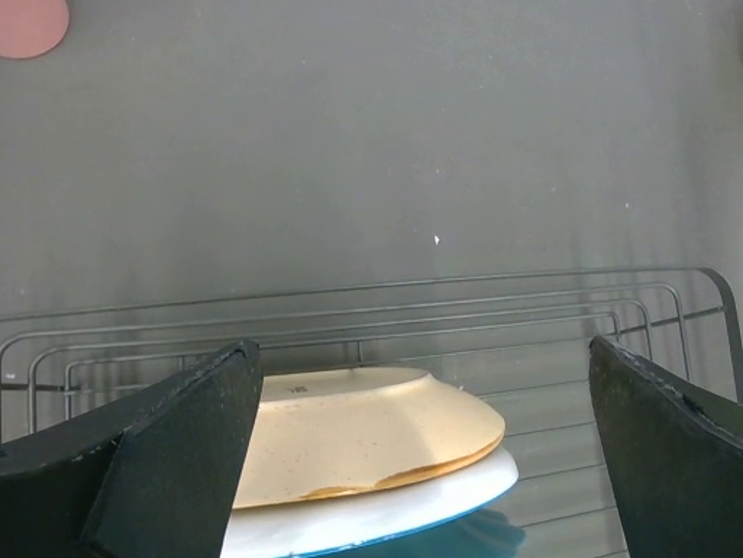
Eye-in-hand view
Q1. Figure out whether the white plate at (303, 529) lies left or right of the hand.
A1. Left

